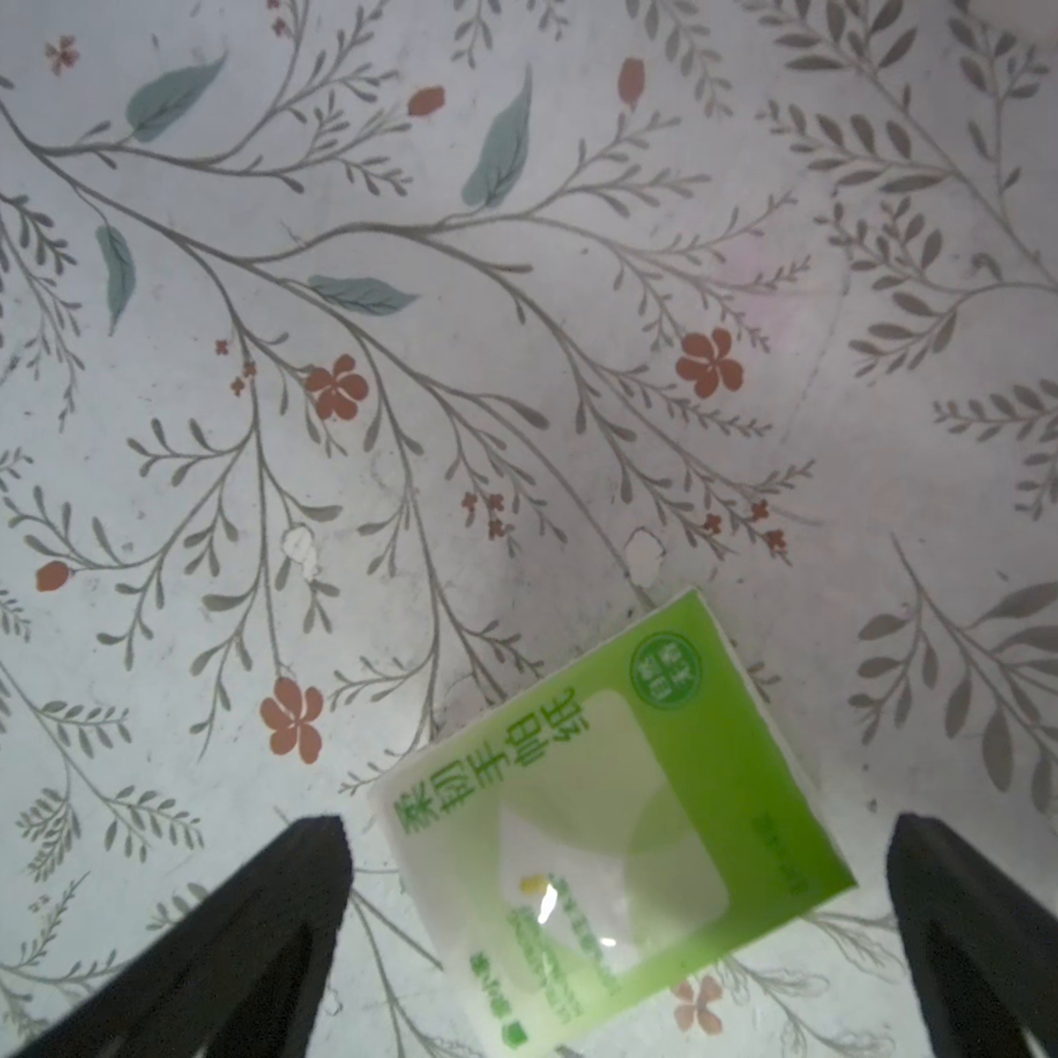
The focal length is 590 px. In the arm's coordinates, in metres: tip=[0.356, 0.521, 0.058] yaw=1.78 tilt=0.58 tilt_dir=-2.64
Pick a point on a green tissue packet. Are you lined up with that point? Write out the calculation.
Green tissue packet: at (609, 839)
Spot straight below the gripper: (630, 833)
Offset right in the image ≈ -0.004 m
Offset up in the image ≈ -0.001 m
Image right, in the arm's axes = (cos(yaw), sin(yaw)) = (cos(1.78), sin(1.78)) = (-0.208, 0.978)
Image up, in the arm's axes = (-sin(yaw), cos(yaw)) = (-0.978, -0.208)
Move = offset right × image right + offset up × image up = -0.004 × (-0.208, 0.978) + (-0.001) × (-0.978, -0.208) = (0.002, -0.004) m
New position = tip + move = (0.356, 0.521) + (0.002, -0.004) = (0.358, 0.517) m
Length of the move = √(0.002² + (-0.004)²) = 0.004 m
Lined up (within 0.02 m)? 0.004 < 0.02, so yes
